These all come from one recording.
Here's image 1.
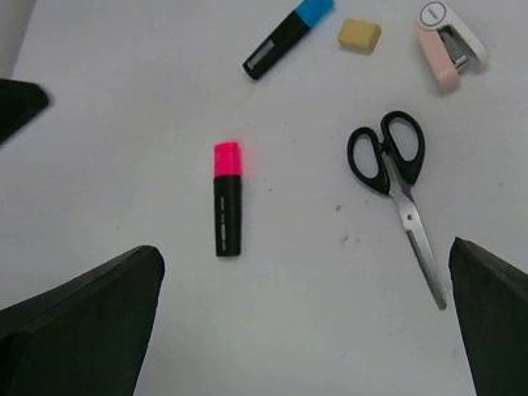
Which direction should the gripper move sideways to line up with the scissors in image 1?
Right.
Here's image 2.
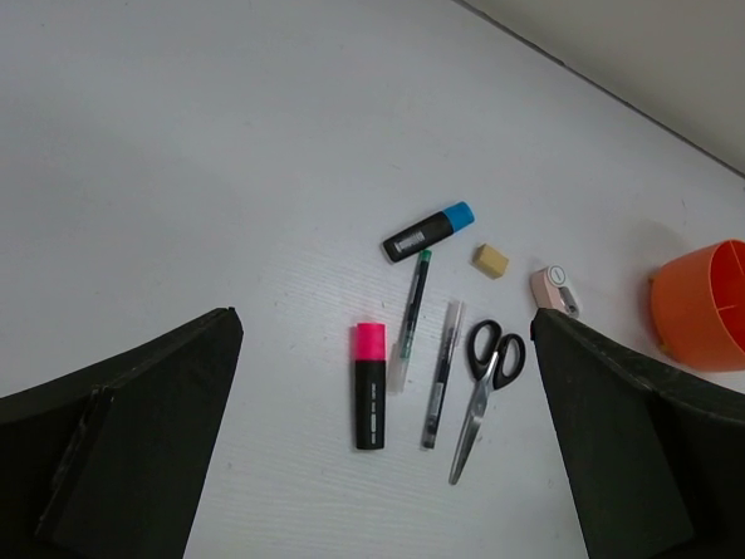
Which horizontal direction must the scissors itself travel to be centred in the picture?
Left.
